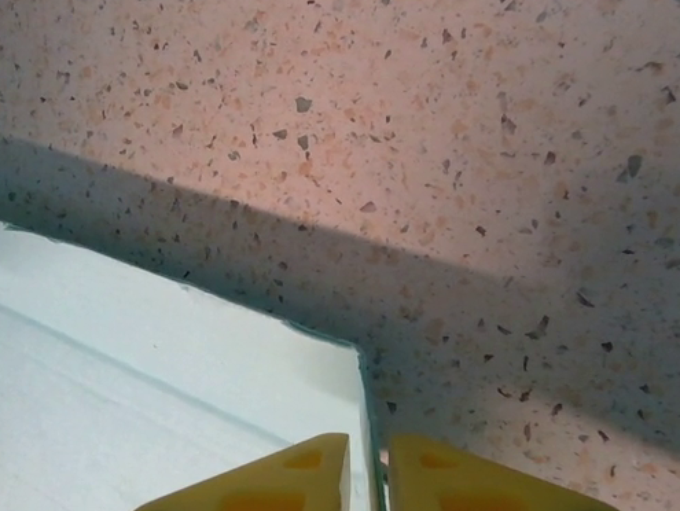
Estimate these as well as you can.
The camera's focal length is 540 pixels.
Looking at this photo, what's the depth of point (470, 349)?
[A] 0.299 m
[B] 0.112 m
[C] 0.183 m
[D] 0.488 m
[B]
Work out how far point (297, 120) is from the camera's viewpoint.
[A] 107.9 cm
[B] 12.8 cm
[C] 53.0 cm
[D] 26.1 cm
[B]
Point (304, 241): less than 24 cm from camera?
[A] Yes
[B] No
[A]
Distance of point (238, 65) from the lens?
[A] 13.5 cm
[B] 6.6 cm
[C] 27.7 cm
[A]
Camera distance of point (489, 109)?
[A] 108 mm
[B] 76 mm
[A]
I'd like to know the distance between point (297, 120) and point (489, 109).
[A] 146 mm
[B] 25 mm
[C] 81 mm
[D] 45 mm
[D]
